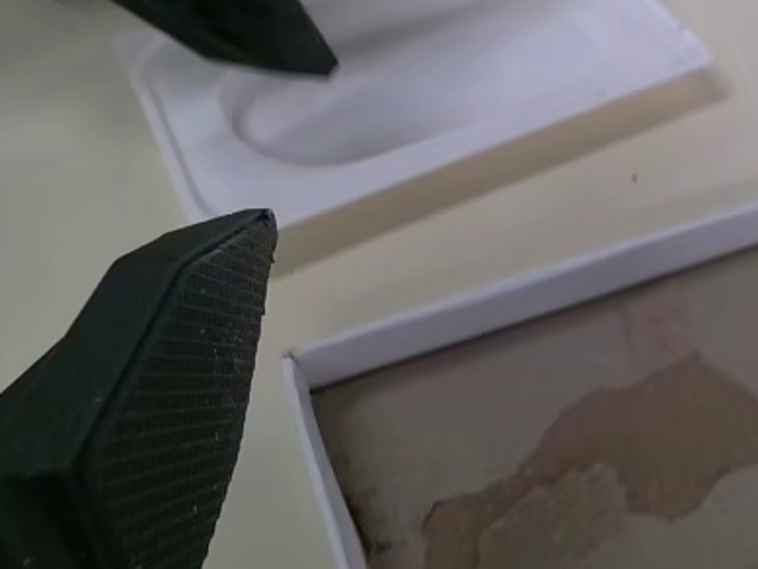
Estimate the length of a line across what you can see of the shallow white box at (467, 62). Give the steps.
True span ~ 17.4 cm
Opposite edges: (159, 143), (666, 11)
Apparent span = sqrt((666 - 159)**2 + (143 - 11)**2) = 524 px
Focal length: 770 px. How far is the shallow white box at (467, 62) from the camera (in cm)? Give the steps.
Distance from the camera = focal length * true span / apparent span = 770 * 17.4 / 524 = 25.6 cm
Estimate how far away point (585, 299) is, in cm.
19.6
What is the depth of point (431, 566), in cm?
15.5
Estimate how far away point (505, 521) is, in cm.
16.2
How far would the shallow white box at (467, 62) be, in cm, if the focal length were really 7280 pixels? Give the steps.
Distance from the camera = focal length * true span / apparent span = 7280 * 17.4 / 524 = 241.7 cm
